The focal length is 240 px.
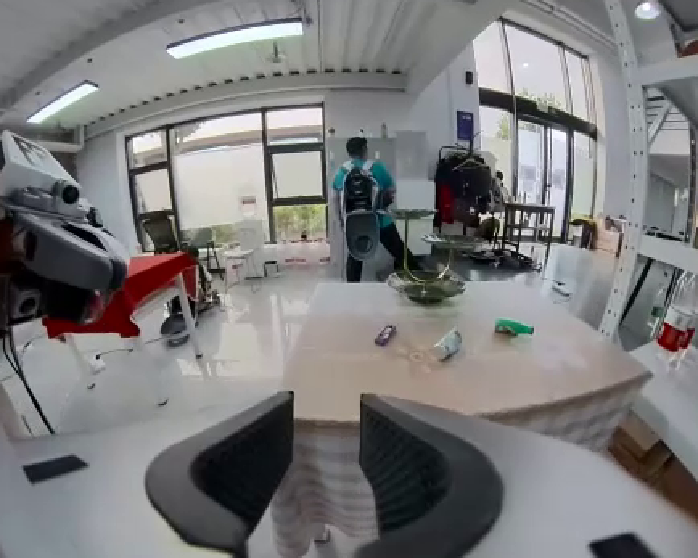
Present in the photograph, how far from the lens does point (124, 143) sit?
2930 mm

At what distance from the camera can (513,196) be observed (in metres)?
3.895

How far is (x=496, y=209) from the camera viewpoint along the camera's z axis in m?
3.404

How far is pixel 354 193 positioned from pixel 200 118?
318.0 cm

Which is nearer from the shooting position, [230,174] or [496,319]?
[496,319]

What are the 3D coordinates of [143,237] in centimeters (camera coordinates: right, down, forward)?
(-376.6, -78.0, 359.9)

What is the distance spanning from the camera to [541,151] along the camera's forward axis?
3700mm

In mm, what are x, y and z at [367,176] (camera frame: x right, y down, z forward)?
(180, -955, 2168)

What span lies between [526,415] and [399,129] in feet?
12.441

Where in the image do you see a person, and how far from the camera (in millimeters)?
(362,203), 2286 millimeters

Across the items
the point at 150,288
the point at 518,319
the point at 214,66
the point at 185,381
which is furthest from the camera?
the point at 214,66

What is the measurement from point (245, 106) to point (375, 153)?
84.72 inches

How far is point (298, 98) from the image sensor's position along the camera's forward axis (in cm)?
304.9

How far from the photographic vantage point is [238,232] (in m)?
3.172

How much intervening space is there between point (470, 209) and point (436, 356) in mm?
3034

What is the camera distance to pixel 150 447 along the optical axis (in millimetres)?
831

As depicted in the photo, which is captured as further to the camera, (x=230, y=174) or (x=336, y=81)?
(x=230, y=174)

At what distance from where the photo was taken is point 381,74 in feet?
9.520
